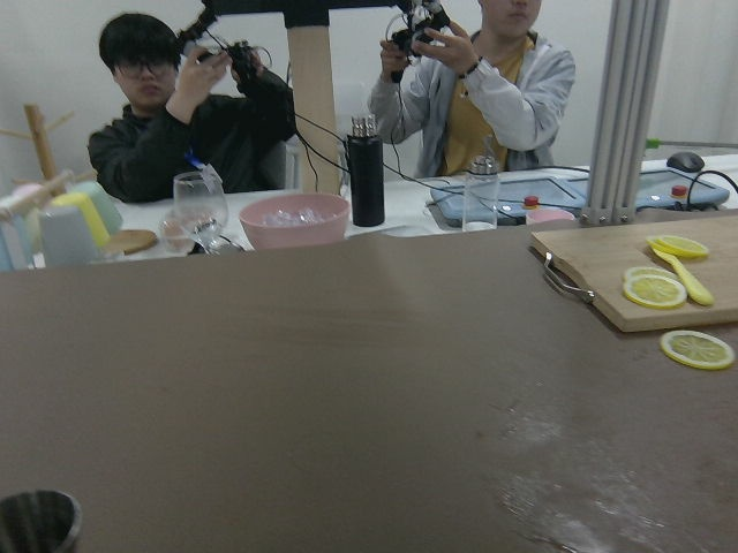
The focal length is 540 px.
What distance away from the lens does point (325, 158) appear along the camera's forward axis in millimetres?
1304

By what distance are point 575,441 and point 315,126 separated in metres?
1.042

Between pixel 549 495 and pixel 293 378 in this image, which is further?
pixel 293 378

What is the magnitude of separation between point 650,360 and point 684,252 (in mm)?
205

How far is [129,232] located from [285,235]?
0.477 metres

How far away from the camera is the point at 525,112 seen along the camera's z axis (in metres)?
1.341

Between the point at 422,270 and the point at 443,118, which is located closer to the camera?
the point at 422,270

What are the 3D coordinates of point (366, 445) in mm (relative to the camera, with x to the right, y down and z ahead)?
(-3, 123, 396)

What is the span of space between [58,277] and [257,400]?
0.419m

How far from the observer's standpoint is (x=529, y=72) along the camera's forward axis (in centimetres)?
148.6

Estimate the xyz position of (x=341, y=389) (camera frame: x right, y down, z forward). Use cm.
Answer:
(-2.4, 9.5, 45.8)

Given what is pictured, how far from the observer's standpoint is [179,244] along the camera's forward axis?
1042 millimetres

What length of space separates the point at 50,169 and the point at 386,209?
0.690 m

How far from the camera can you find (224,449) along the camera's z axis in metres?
0.399

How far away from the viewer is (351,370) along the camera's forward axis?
0.484 m

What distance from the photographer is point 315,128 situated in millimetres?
1274

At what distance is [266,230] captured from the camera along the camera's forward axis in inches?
34.17

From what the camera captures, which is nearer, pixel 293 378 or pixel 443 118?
pixel 293 378

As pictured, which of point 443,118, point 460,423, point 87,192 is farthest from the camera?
point 443,118

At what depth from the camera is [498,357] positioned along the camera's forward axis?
0.489 m

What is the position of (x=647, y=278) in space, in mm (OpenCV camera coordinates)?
(290, -1, 560)

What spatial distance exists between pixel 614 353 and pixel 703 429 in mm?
106

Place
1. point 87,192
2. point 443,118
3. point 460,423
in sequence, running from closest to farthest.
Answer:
1. point 460,423
2. point 87,192
3. point 443,118
